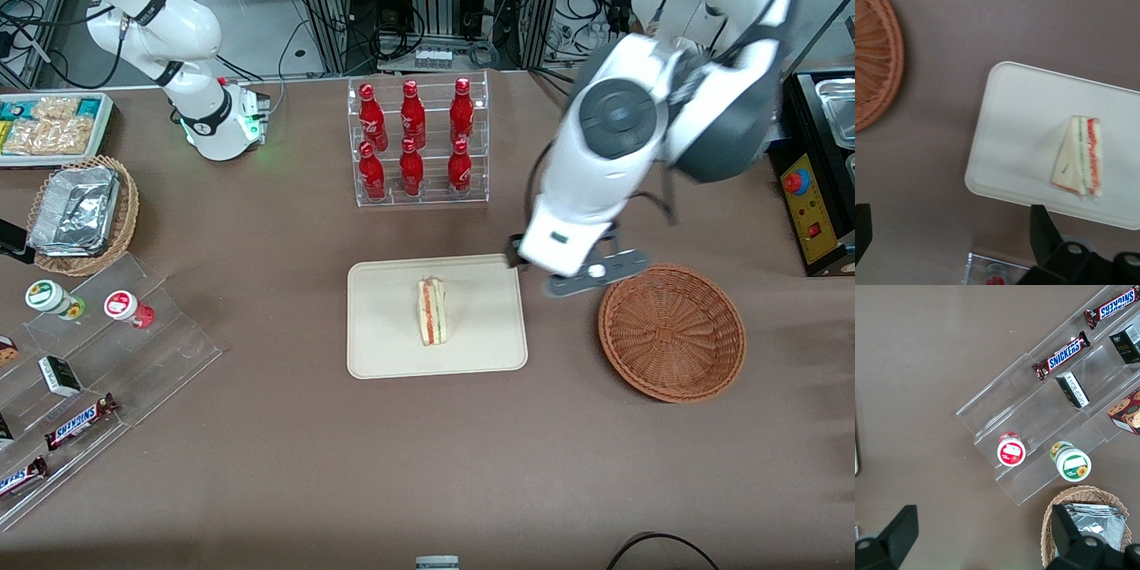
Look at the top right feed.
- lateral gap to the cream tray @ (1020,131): Right by 104 millimetres
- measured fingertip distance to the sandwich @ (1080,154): 386 millimetres
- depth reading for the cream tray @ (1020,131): 513 millimetres
